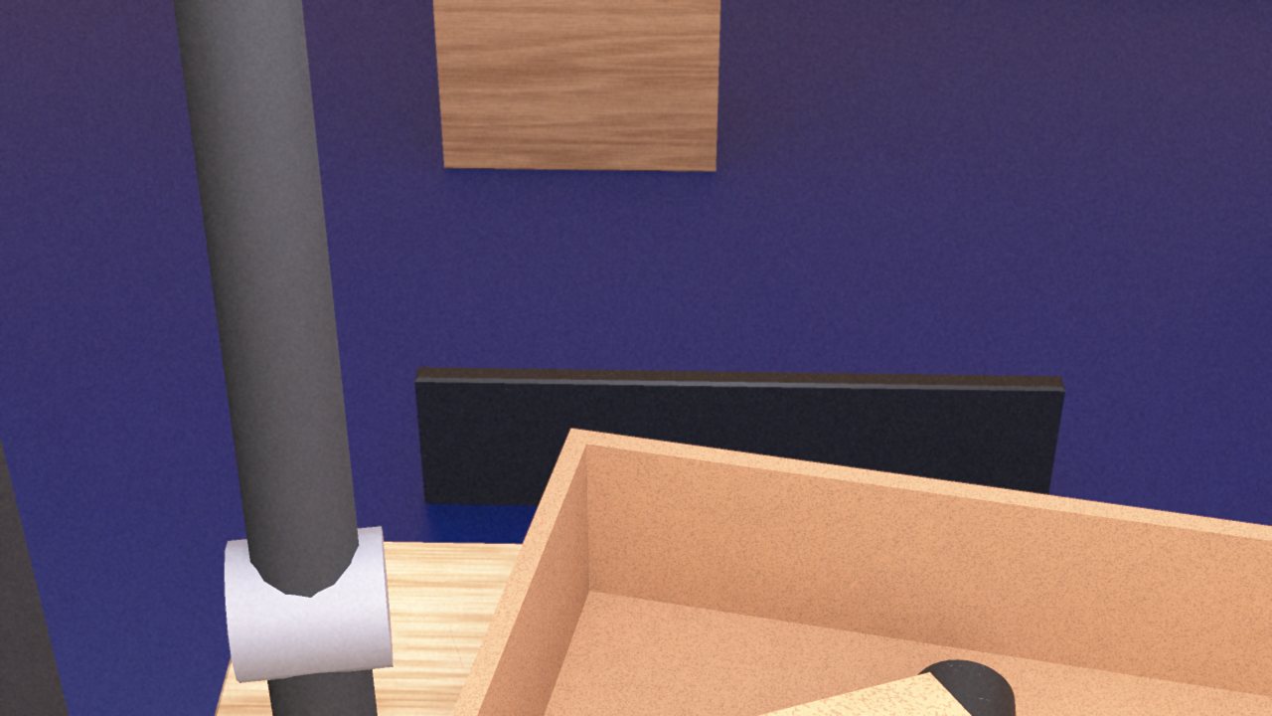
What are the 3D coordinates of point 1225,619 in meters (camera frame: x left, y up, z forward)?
(-0.339, -0.150, 1.097)

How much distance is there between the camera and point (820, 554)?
1138mm

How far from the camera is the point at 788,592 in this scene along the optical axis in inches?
45.69

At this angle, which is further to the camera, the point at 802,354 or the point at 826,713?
the point at 802,354

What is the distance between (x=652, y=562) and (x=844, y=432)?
130.3 centimetres

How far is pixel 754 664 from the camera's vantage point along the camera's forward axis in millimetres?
1145

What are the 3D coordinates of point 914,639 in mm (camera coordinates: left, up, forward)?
(-169, -171, 1160)

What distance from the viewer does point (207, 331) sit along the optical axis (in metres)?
2.869

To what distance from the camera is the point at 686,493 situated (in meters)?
1.134

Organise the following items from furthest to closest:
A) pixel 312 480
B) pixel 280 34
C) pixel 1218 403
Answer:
pixel 1218 403 > pixel 312 480 > pixel 280 34

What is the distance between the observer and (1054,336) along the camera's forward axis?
285.6 centimetres

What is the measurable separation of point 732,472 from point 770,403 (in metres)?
1.313

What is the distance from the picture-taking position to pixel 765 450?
2470 millimetres

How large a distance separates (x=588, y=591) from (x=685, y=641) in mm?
74

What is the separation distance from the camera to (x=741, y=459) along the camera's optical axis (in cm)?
111.7

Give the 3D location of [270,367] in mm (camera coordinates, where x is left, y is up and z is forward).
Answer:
(157, -4, 821)

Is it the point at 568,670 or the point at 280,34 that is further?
the point at 568,670

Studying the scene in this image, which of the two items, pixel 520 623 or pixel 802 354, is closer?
pixel 520 623

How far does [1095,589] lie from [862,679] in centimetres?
14.7

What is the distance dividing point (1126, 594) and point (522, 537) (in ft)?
4.765

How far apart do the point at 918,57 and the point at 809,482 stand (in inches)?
102.86

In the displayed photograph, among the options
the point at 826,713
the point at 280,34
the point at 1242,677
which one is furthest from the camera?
the point at 1242,677

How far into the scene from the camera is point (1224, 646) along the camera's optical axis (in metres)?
1.109
